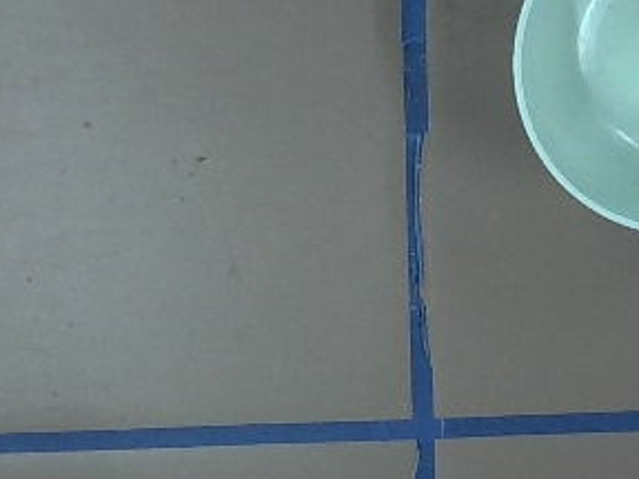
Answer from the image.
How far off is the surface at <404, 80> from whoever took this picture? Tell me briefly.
0.44m.

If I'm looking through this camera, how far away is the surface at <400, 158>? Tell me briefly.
Roughly 0.45m.

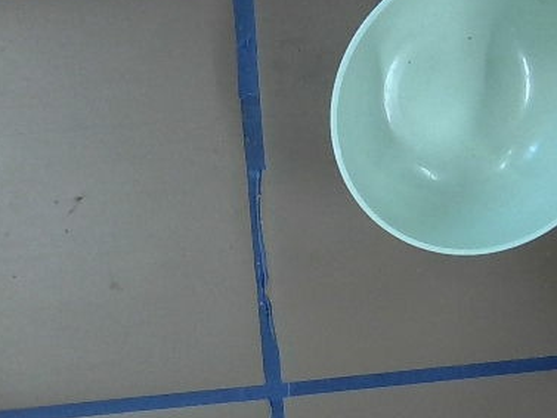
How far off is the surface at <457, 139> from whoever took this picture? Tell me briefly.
0.36m.

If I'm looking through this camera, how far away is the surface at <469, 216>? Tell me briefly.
Roughly 0.34m.

